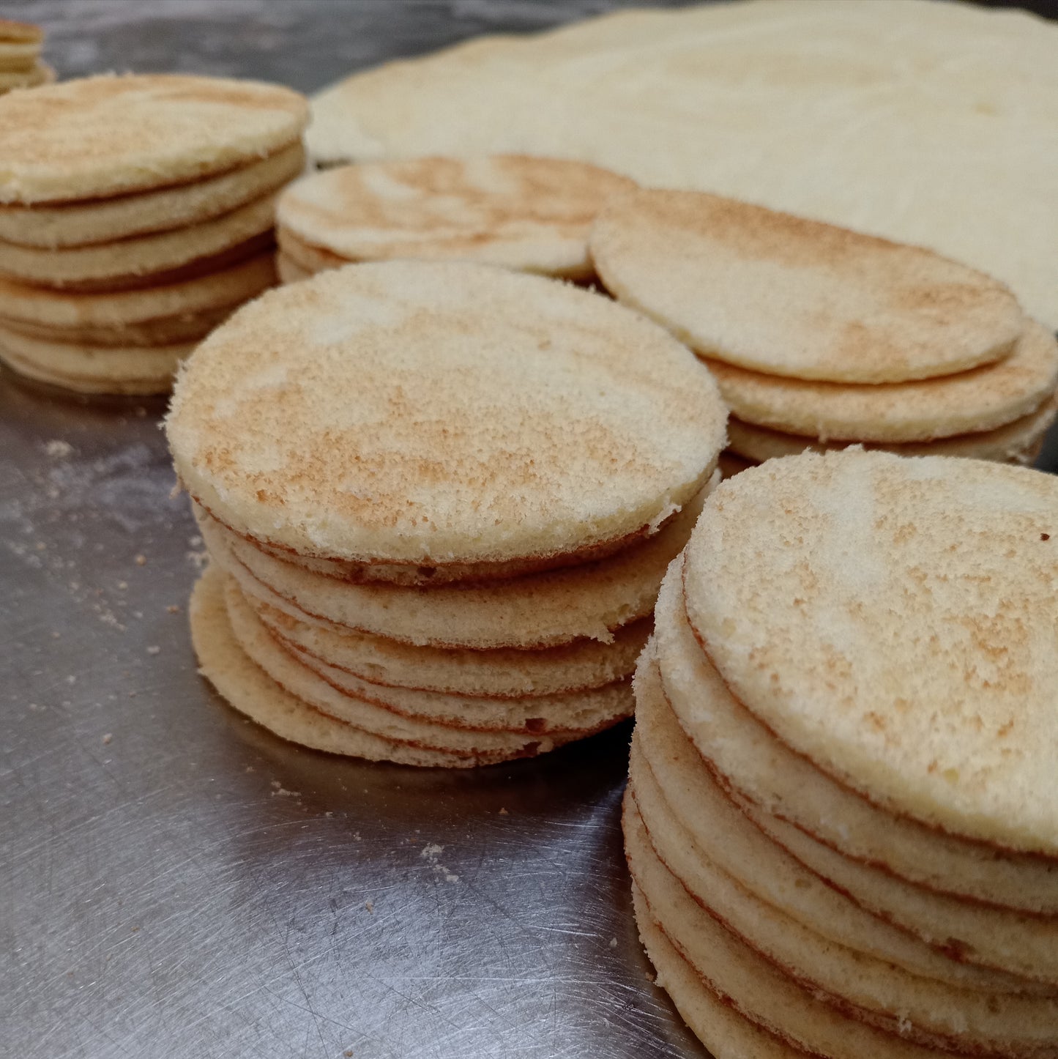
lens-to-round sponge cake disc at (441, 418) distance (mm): 230
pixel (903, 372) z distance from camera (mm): 257
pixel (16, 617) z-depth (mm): 270
